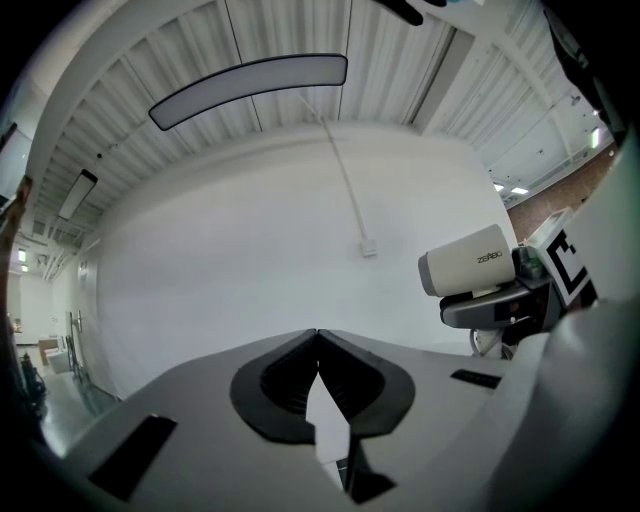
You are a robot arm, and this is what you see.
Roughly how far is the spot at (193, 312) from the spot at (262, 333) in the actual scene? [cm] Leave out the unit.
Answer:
43.2
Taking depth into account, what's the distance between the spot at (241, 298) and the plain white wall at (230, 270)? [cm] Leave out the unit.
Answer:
15.7
